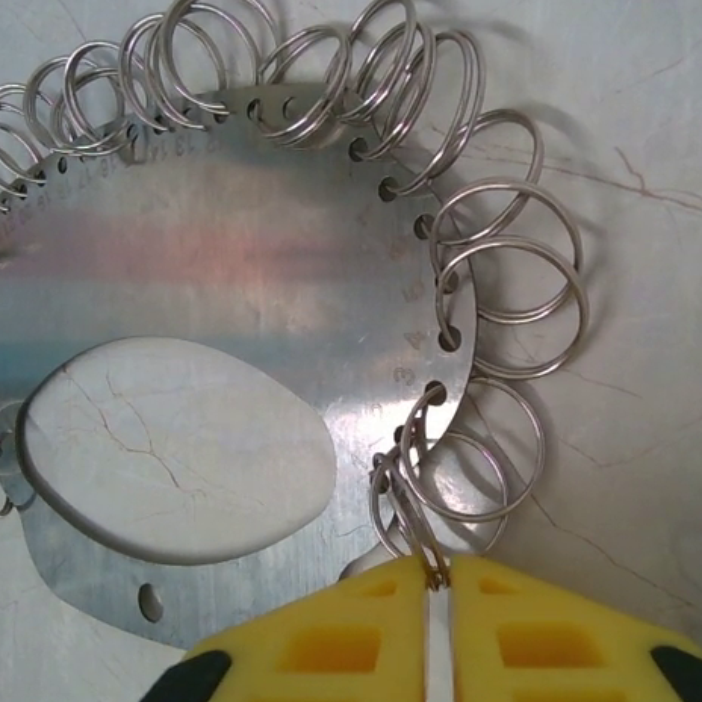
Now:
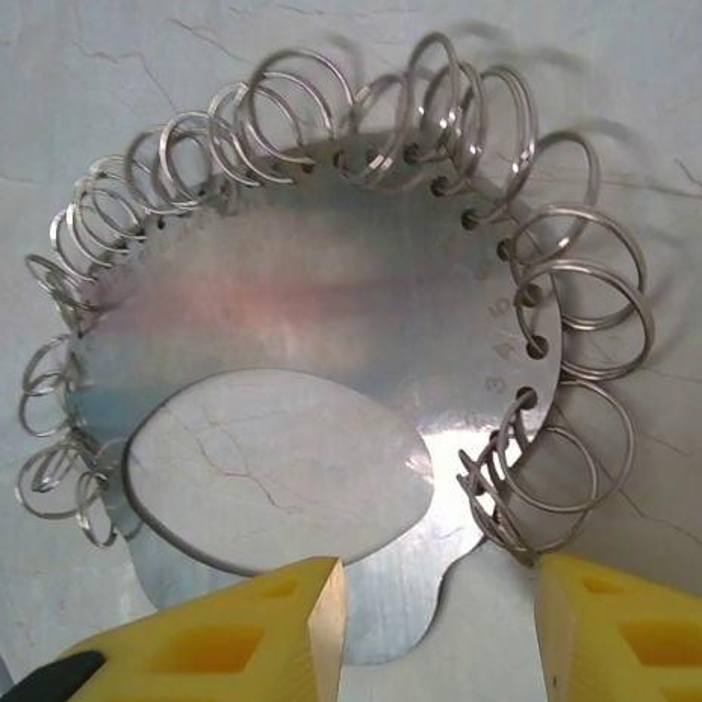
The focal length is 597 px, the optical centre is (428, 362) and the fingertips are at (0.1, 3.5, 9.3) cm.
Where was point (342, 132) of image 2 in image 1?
[264, 80]
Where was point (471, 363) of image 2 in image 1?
[380, 350]
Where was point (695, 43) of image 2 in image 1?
[645, 19]
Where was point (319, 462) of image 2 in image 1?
[225, 444]
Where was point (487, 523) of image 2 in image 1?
[388, 523]
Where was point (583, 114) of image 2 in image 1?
[524, 91]
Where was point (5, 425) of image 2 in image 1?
out of view
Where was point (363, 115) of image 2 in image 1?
[290, 65]
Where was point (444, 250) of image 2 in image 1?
[358, 221]
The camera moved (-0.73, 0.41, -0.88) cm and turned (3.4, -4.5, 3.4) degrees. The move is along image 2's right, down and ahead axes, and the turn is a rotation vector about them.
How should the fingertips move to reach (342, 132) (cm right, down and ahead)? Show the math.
Match in image 1: (264, 80)
Lens distortion: small
Corrected for the turn = (264, 80) rotated by (-3.4, 4.5, -3.4) degrees = (302, 135)
Shift in x = 302 - 342 = -40 px
Pixels from centre = 302 - 428 = -126 px
Depth = (focal length × move right - pixels from centre × move ahead) / shift = (597 × (-0.73) - (-126) × (-0.88)) / (-40) = (-435.81 - 110.88) / (-40) = -546.69 / (-40) = 13.7 cm
Right of the camera = (x - centre x) × depth / focal length = (342 - 428) × 13.7 / 597 = -2.0 cm
Down from the camera = (y - centre y) × depth / focal length = (132 - 362) × 13.7 / 597 = -5.3 cm
Offset = (right, down, depth) - fingertips = (-2.0, -5.3, 13.7) - (0.1, 3.5, 9.3) = (-2.1, -8.8, 4.4) cm
Would the fingertips close on that exact spot? no
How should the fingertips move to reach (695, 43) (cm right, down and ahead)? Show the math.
Match in image 1: (645, 19)
Lens distortion: small
Corrected for the turn = (645, 19) rotated by (-3.4, 4.5, -3.4) degrees = (672, 42)
Shift in x = 672 - 695 = -23 px
Pixels from centre = 672 - 428 = 244 px
Depth = (focal length × move right - pixels from centre × move ahead) / shift = (597 × (-0.73) - 244 × (-0.88)) / (-23) = (-435.81 - (-214.72)) / (-23) = -221.09 / (-23) = 9.6 cm
Right of the camera = (x - centre x) × depth / focal length = (695 - 428) × 9.6 / 597 = 4.3 cm
Down from the camera = (y - centre y) × depth / focal length = (43 - 362) × 9.6 / 597 = -5.1 cm
Offset = (right, down, depth) - fingertips = (4.3, -5.1, 9.6) - (0.1, 3.5, 9.3) = (4.2, -8.6, 0.3) cm
Would the fingertips close on that exact spot? no
